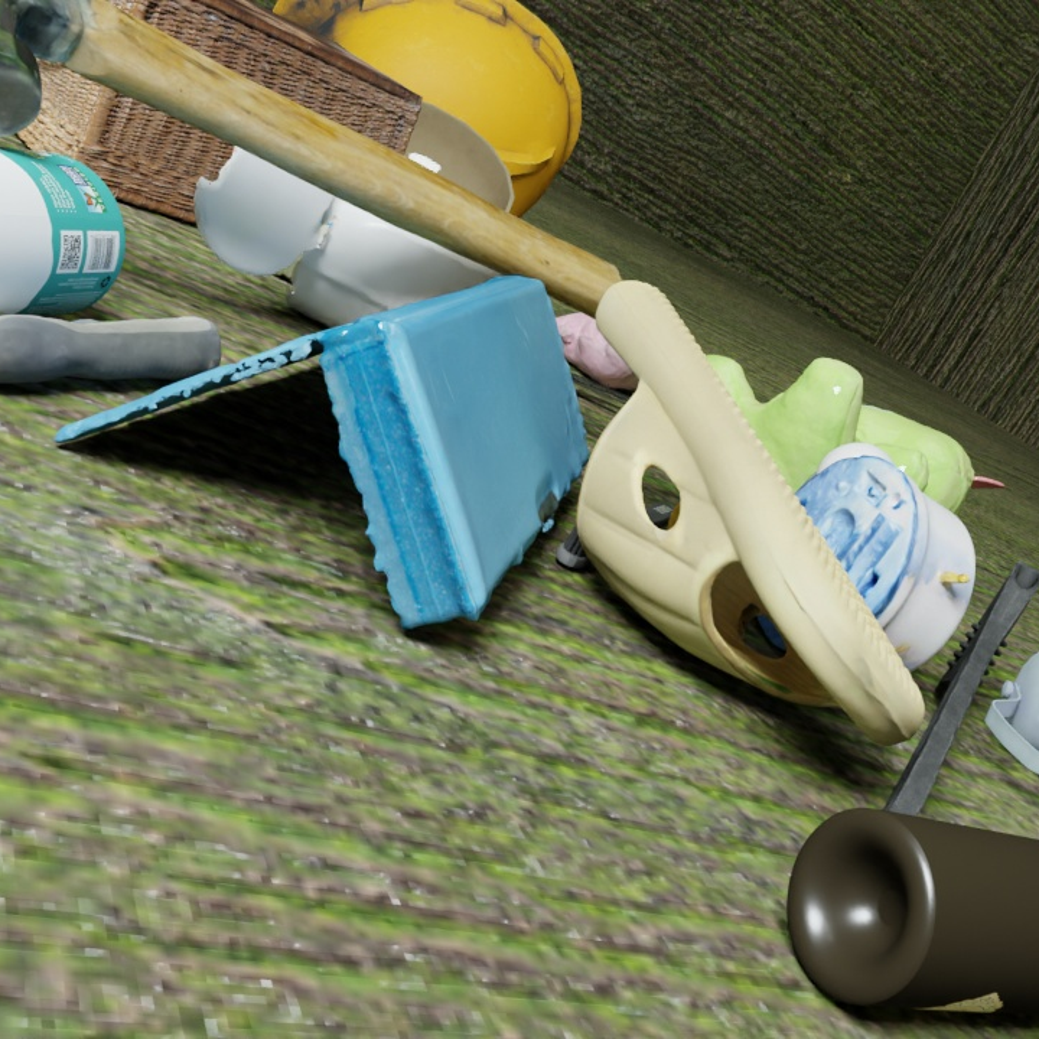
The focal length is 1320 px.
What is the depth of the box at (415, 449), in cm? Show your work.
Endpoints: (56, 443), (547, 294)
Physical size: about 18.5 cm
Size in the image = sqrt((547 - 56)^2 + (443 - 294)^2) = 513 px
Depth = focal length * physical size / size in the image = 1320 * 18.5 / 513 = 47.6 cm
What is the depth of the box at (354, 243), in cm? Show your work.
Endpoints: (198, 182), (433, 297)
Physical size: about 12.2 cm
Size in the image = sqrt((433 - 198)^2 + (297 - 182)^2) = 262 px
Depth = focal length * physical size / size in the image = 1320 * 12.2 / 262 = 61.5 cm
